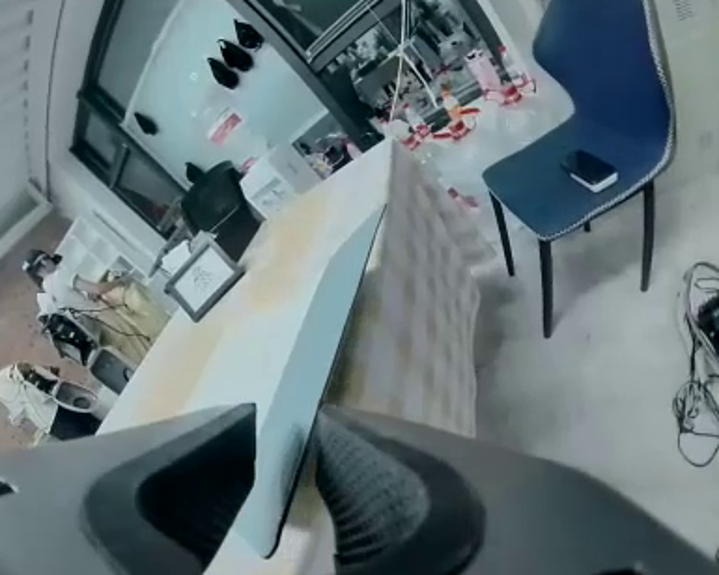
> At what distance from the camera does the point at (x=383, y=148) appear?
50.8 centimetres.
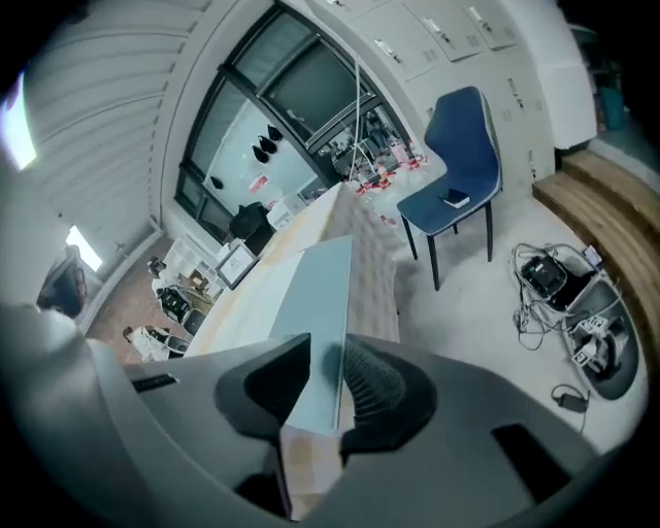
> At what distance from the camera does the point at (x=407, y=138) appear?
118.8 centimetres.
